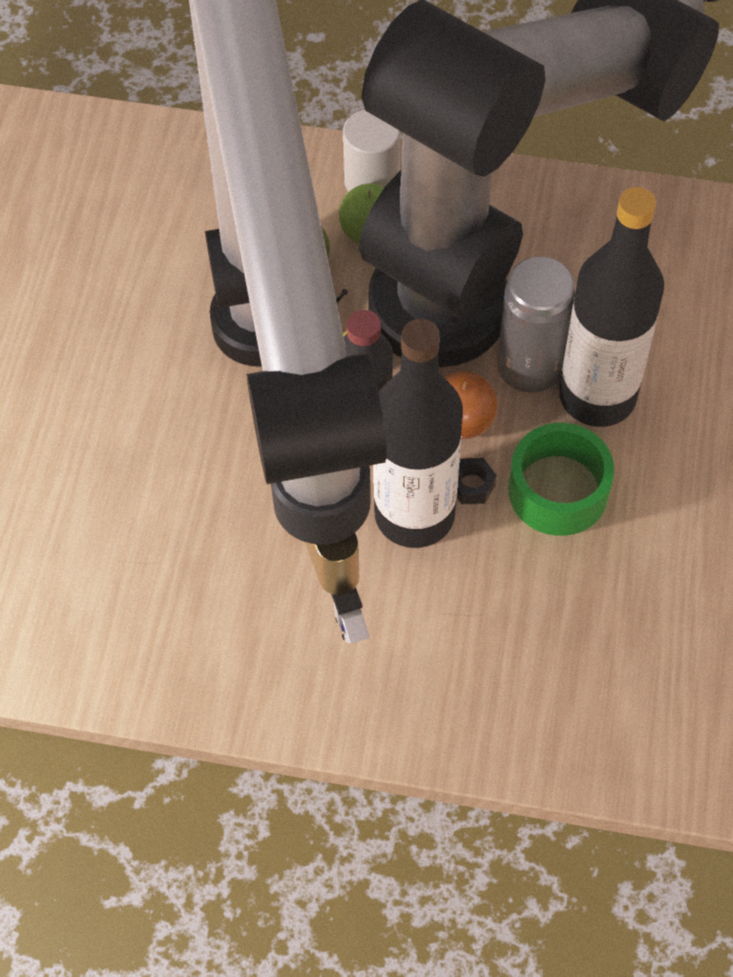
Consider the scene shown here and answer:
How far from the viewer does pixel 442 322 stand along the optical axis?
168.9cm

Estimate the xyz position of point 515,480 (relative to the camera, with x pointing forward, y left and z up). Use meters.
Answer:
(1.595, -0.137, 0.007)

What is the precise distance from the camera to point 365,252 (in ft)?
5.37

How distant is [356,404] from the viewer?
44.03 inches

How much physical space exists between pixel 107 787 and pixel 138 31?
1.24 m

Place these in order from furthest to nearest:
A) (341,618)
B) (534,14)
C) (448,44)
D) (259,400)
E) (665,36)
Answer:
1. (534,14)
2. (665,36)
3. (448,44)
4. (341,618)
5. (259,400)

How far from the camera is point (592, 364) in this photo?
5.209 feet

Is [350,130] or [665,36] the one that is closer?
[665,36]

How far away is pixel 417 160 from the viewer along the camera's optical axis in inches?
58.98

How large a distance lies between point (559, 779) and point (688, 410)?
398mm

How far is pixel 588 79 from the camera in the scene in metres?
1.55

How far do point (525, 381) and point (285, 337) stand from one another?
1.879 feet

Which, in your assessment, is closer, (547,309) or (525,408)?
(547,309)

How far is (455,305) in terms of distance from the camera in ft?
5.26

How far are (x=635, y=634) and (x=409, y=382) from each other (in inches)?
13.54

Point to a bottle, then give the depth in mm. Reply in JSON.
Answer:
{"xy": [613, 319], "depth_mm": 1515}

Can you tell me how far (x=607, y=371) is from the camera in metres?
1.59

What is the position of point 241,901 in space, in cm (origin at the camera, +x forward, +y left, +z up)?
(207.7, 14.9, -49.2)
